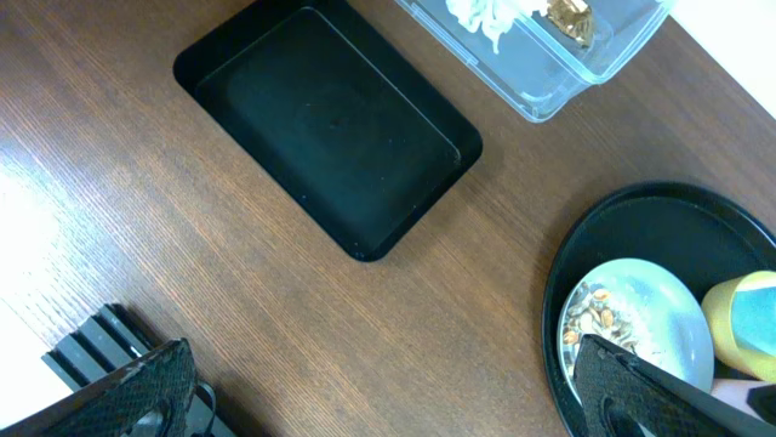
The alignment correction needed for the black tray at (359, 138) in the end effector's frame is 3.2 cm left and 3.6 cm down.
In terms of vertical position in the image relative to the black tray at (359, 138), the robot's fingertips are further down.
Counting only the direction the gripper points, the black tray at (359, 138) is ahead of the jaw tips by 34.5 cm.
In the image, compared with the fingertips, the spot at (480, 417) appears lower.
